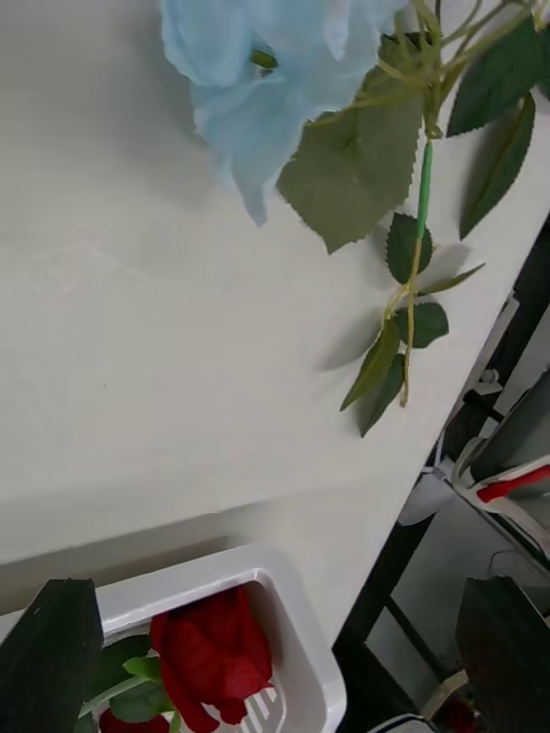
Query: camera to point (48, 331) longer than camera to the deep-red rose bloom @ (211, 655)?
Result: No
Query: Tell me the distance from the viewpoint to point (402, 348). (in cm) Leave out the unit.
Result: 29.4
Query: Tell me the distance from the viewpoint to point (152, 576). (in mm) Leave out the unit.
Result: 262
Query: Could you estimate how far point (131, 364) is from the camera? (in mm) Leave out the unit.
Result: 213
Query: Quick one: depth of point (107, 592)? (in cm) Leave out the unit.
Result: 25.0
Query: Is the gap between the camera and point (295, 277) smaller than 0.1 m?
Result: No
